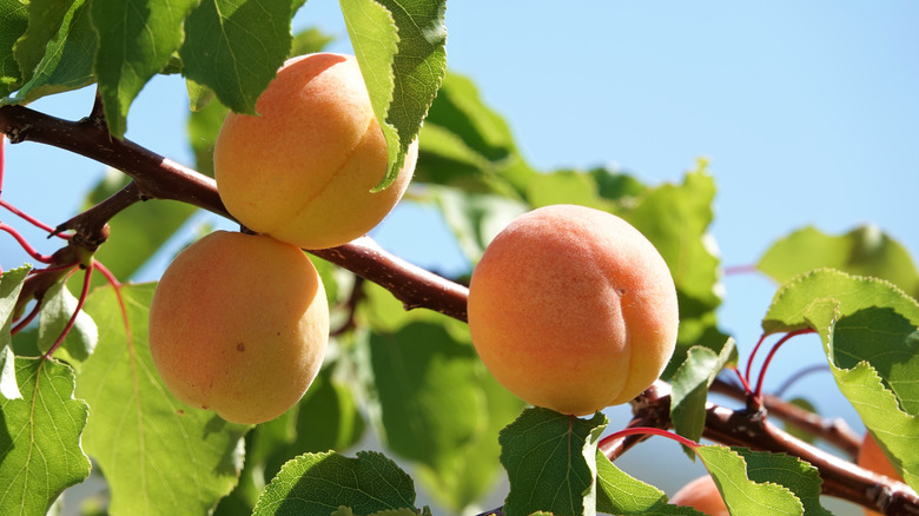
> Out of the apricot at (572,309) and the large green leaf at (843,256), which is closer in?
Should be the apricot.
> Hey, how wide's the apricot at (572,309)?
4.5 cm or so.
